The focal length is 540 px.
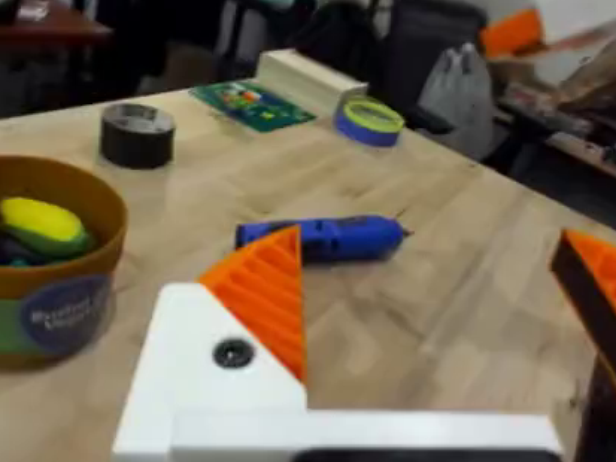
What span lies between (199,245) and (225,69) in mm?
2139

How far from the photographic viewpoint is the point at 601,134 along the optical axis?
1877 millimetres

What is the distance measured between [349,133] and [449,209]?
236mm

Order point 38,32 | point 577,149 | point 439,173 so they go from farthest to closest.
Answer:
1. point 577,149
2. point 38,32
3. point 439,173

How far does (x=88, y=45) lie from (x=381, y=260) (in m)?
1.090

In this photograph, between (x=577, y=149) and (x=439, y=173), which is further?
(x=577, y=149)

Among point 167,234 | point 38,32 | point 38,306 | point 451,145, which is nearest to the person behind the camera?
point 38,306

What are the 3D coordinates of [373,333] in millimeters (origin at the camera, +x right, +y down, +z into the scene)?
(62, 96, 515)

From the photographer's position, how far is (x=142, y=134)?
0.623 meters

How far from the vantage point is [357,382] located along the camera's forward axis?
45.9 cm

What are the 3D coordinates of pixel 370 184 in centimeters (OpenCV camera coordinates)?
(9.1, -6.9, 79.1)

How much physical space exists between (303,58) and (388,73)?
64.1 centimetres

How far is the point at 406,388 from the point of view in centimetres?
46.8

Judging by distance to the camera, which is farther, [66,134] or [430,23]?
[430,23]

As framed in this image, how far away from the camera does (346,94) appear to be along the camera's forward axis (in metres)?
0.970

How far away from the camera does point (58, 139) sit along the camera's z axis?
2.132 ft

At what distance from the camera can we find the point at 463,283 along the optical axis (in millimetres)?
632

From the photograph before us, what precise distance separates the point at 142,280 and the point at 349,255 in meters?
0.221

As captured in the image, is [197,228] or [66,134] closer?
[197,228]

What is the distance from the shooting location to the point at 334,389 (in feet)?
1.456

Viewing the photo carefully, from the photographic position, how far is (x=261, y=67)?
1.047 m

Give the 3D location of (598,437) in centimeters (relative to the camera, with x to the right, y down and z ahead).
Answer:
(24.4, 17.3, 46.0)

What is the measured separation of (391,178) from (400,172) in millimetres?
34
